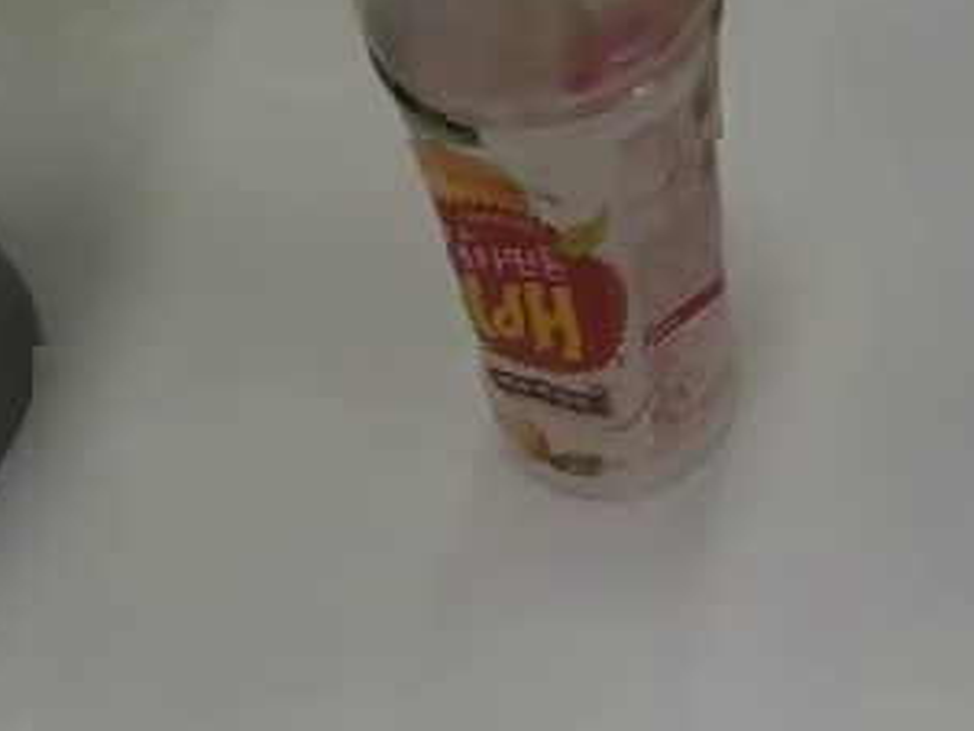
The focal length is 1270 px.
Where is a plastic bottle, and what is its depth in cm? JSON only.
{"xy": [554, 72], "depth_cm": 21.7}
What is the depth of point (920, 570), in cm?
33.0
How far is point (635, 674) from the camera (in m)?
0.33
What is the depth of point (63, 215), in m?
0.42
